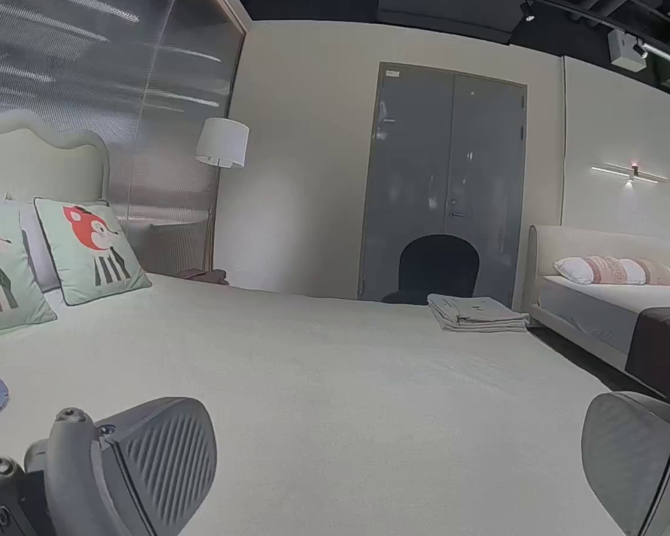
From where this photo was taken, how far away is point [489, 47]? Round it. 2.5 m from the camera.
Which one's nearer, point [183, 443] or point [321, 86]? Point [183, 443] is nearer the lens.
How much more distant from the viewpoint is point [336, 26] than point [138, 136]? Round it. By about 0.9 m.
